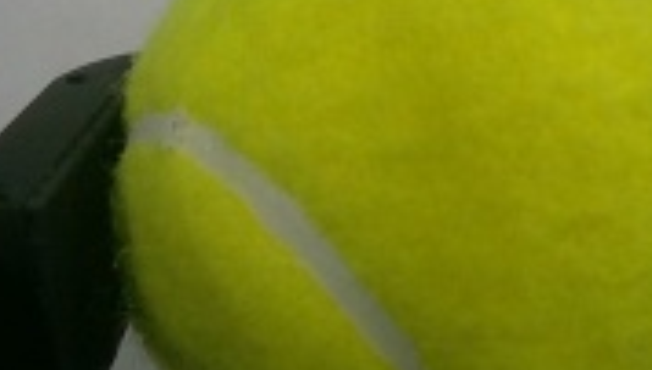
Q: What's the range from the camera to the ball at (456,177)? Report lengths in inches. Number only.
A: 2.3
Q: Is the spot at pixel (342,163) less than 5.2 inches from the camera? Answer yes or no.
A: yes
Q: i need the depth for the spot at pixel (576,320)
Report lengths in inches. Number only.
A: 2.4
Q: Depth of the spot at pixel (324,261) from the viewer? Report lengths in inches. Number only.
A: 2.4
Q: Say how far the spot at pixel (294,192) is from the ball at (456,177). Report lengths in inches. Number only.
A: 0.5
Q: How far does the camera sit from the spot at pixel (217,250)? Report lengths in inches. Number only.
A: 2.5
